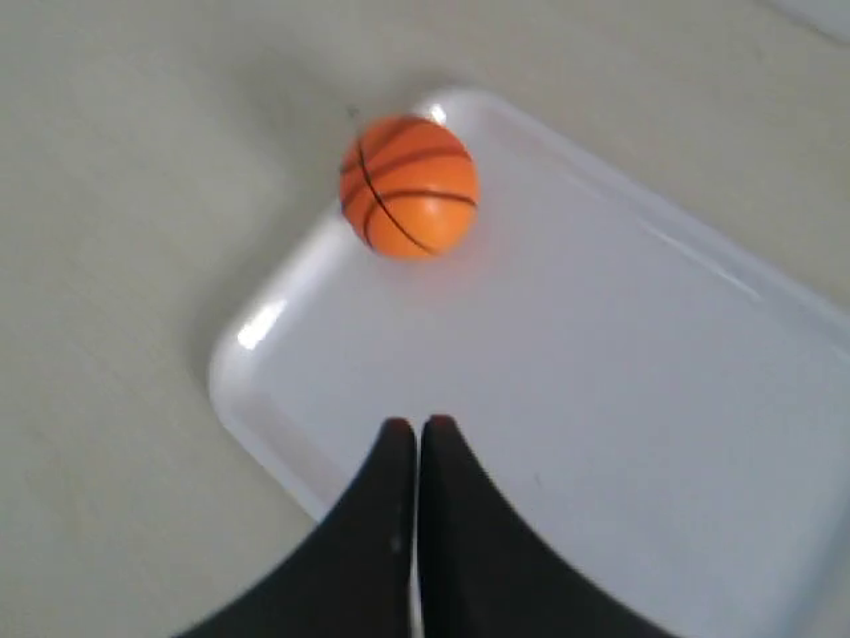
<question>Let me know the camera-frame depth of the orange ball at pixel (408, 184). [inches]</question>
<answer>Around 10 in.</answer>
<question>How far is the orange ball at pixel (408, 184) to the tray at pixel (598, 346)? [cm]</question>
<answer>Around 11 cm.</answer>
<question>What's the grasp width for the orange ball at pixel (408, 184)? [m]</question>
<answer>Around 0.06 m.</answer>
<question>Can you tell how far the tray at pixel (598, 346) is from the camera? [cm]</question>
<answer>Around 28 cm.</answer>
